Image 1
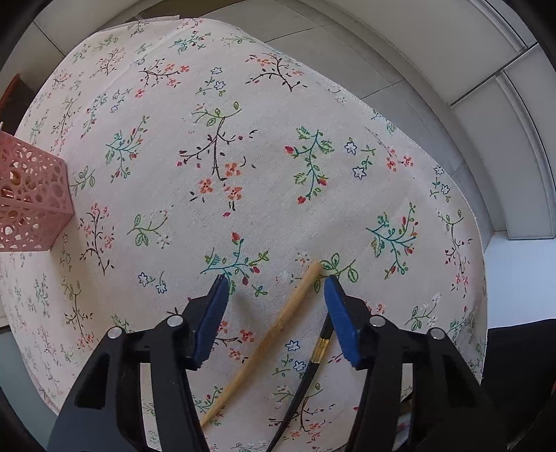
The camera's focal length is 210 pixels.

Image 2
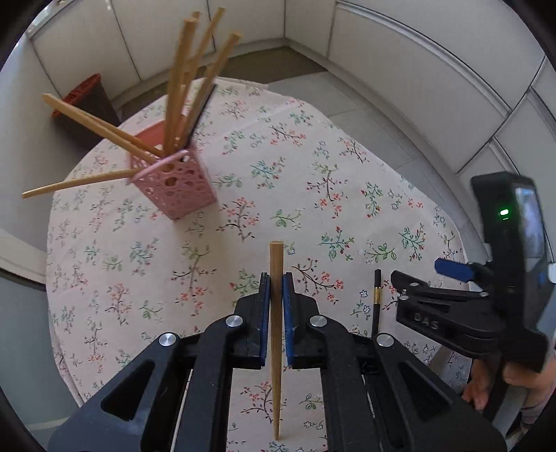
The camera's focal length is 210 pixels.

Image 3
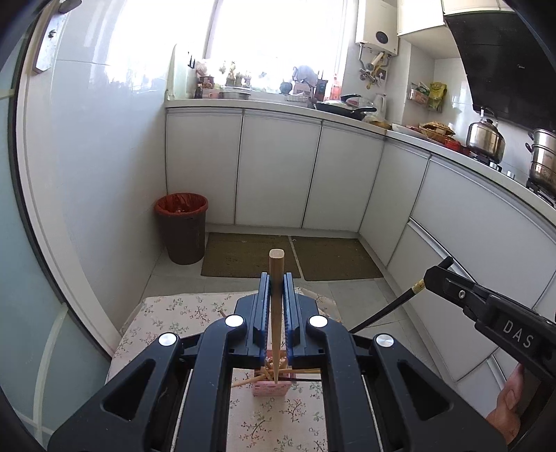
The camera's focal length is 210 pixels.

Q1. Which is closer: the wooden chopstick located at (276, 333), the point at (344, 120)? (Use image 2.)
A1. the wooden chopstick located at (276, 333)

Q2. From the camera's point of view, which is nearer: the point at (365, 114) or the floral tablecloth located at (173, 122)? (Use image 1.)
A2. the floral tablecloth located at (173, 122)

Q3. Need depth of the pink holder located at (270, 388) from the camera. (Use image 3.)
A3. 31.0 centimetres

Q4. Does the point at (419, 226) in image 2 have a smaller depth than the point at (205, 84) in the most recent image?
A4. yes

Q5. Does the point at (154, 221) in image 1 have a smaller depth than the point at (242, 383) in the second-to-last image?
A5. yes

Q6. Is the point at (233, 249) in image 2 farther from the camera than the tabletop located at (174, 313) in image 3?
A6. no

